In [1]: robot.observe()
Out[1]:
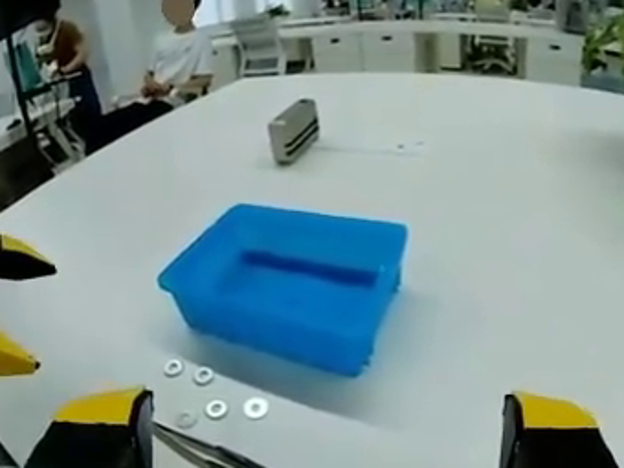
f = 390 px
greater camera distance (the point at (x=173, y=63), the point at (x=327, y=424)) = The point at (x=173, y=63)
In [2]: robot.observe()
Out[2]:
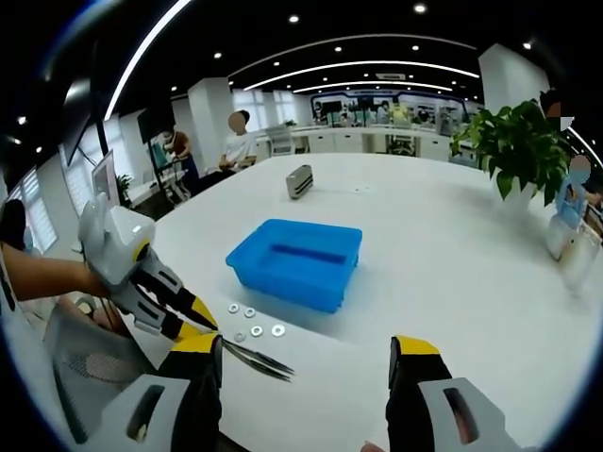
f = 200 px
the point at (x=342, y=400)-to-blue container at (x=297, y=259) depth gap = 19.1 cm
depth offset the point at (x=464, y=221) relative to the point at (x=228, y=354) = 15.2 cm
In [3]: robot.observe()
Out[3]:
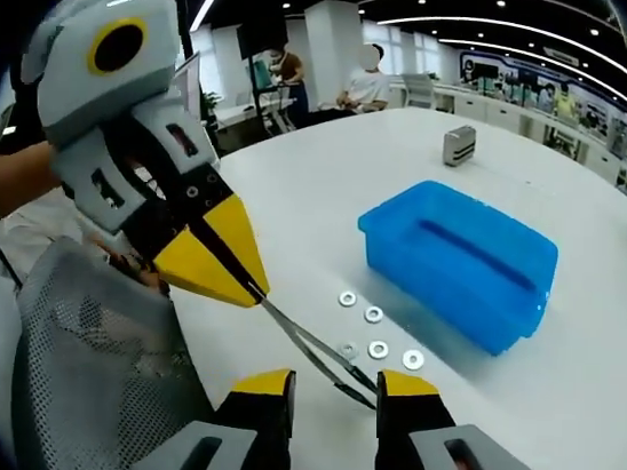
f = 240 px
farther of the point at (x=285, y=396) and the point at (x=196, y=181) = The point at (x=196, y=181)
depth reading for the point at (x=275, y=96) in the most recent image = 195.1 cm
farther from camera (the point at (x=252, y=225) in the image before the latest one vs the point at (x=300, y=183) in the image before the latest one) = The point at (x=300, y=183) in the image before the latest one
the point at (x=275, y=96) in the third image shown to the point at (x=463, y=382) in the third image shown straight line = 233.7 cm
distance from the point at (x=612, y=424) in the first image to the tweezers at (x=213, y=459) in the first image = 25.6 cm
